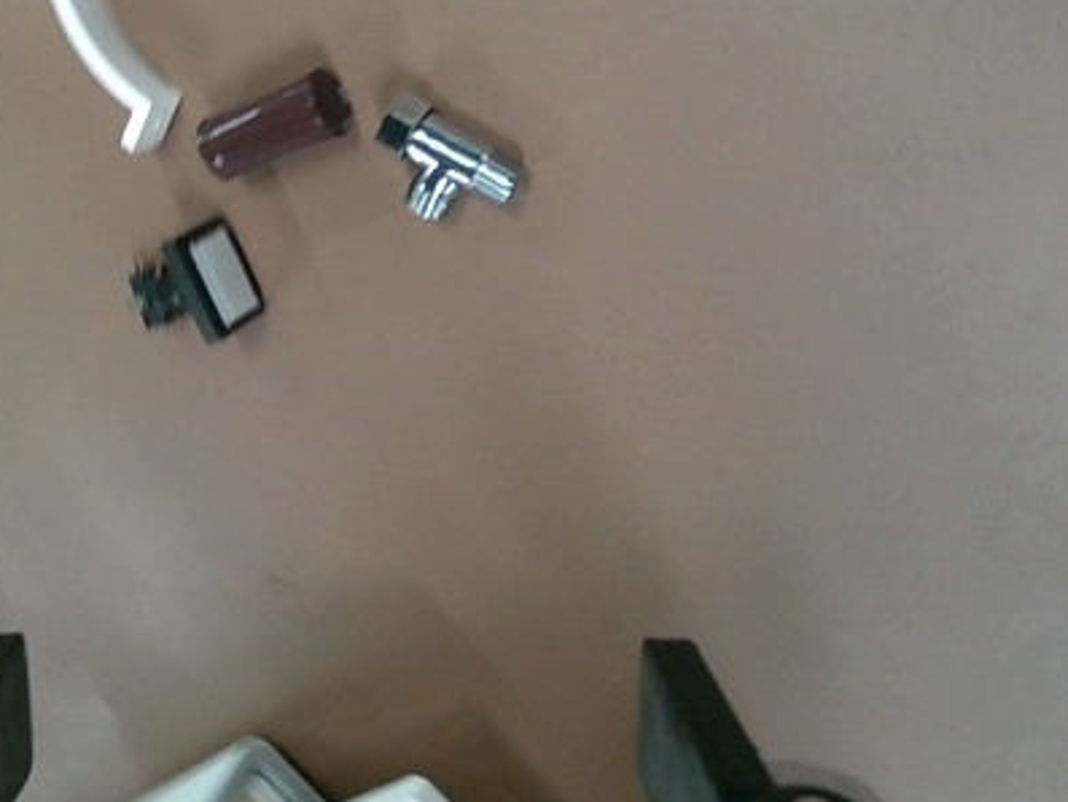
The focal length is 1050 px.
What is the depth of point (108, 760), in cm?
67.5
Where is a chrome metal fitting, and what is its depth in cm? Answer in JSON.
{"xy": [453, 157], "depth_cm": 40.8}
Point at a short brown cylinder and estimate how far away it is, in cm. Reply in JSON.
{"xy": [310, 114], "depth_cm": 41.6}
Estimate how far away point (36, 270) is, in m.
0.537
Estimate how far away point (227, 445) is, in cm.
53.3
